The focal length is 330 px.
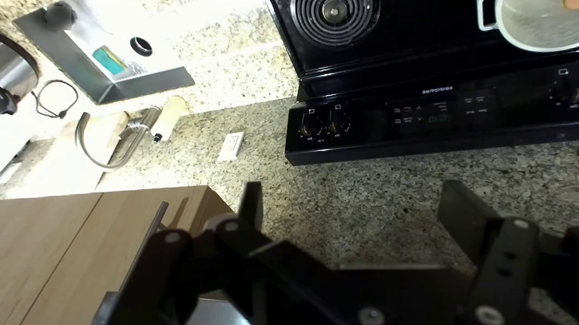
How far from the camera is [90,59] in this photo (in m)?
1.342

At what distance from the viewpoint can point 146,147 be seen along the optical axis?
1269 mm

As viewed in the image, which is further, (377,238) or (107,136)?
(107,136)

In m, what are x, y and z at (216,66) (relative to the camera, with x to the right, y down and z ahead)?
(-0.250, -0.323, 1.104)

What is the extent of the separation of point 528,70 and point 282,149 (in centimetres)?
63.1

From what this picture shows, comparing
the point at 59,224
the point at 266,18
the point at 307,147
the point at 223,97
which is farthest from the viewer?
the point at 223,97

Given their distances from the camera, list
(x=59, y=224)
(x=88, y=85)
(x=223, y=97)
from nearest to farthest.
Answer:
(x=59, y=224) < (x=223, y=97) < (x=88, y=85)

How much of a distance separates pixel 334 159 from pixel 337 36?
0.336 metres

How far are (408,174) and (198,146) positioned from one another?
71.5 cm

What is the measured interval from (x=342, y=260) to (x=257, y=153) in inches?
17.74

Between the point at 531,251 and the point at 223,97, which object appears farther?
the point at 223,97

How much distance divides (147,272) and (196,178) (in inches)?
39.30

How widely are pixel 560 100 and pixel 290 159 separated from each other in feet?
1.950

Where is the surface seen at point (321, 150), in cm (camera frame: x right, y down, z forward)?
(7.5, -3.3, 82.8)

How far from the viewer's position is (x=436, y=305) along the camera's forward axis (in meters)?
0.083

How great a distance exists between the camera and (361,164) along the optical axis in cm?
86.1

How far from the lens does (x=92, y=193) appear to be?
0.666 meters

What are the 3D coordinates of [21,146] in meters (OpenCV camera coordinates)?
(-1.221, -0.074, 1.504)

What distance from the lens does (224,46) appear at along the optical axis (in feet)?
3.410

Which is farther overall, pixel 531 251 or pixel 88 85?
pixel 88 85

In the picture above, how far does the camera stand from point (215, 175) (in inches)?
40.57

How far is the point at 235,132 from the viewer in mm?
1139

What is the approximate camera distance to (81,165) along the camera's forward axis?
1.252m
